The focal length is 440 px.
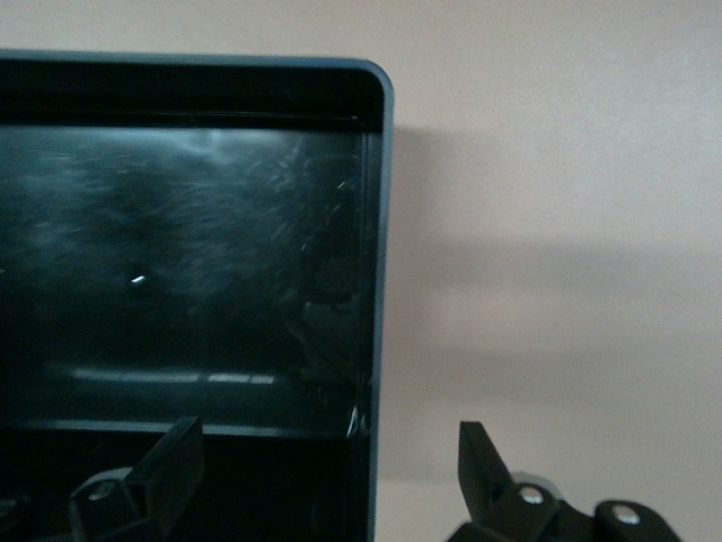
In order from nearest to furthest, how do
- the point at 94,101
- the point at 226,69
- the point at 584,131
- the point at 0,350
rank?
the point at 226,69
the point at 94,101
the point at 584,131
the point at 0,350

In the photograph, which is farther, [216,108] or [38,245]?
[38,245]

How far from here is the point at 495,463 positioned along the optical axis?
119mm

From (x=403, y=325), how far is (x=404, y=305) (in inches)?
0.58

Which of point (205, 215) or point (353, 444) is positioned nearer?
point (205, 215)

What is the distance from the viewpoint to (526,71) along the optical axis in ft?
0.86

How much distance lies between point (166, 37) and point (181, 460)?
24.3cm

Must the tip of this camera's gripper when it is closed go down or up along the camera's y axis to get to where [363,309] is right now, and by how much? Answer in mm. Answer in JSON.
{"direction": "up", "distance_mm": 35}

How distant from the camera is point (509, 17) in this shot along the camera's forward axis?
0.841 feet

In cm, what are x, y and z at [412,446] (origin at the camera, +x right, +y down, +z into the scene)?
(3.6, 12.9, 32.2)

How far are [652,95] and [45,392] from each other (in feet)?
1.49

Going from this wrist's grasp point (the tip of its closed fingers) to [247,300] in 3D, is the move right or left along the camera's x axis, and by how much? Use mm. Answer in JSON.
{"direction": "left", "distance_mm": 68}

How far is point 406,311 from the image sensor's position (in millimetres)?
299

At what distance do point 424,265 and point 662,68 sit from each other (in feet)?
0.61

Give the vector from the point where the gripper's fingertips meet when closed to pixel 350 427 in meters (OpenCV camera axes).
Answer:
(0.001, 0.052, 0.153)

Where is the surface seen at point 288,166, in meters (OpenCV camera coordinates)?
(-0.048, -0.067, 0.275)

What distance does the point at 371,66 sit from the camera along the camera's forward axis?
0.16m

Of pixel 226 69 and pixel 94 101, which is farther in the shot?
pixel 94 101

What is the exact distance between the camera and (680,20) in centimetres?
25.7

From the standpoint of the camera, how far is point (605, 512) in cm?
9.7

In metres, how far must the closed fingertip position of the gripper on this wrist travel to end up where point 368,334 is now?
0.14

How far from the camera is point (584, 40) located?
0.850 feet

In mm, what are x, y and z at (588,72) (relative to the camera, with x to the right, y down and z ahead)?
(137, -122, 263)

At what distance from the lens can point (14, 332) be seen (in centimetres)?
30.1

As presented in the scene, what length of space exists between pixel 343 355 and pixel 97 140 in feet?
0.69

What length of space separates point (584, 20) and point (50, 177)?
1.130 feet

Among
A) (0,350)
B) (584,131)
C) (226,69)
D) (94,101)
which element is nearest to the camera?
(226,69)
